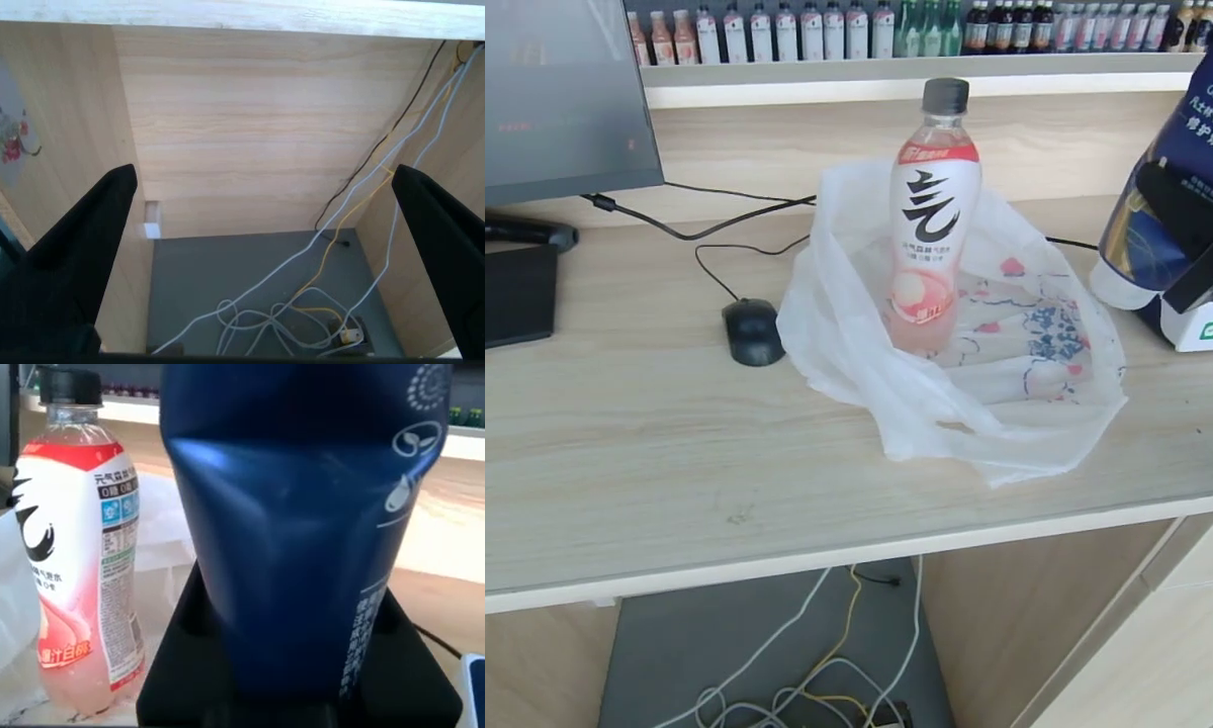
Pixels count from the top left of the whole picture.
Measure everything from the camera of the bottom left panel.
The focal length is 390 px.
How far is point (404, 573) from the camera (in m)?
0.502
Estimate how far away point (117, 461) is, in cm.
21.5
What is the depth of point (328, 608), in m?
0.057
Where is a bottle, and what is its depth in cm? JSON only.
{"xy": [79, 545], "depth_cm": 21.0}
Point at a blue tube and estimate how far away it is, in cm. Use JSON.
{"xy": [298, 497], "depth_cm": 4.9}
